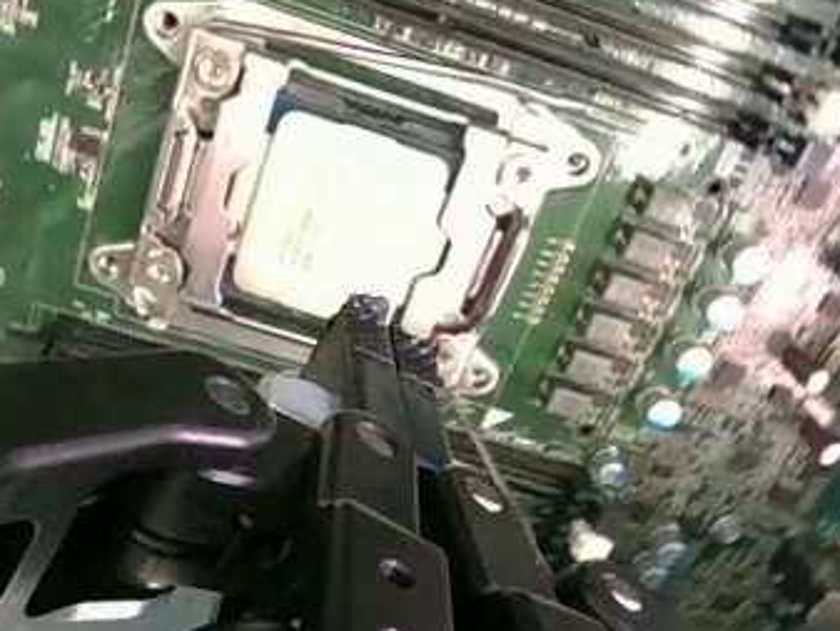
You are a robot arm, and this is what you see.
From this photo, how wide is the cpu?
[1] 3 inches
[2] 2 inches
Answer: [2] 2 inches
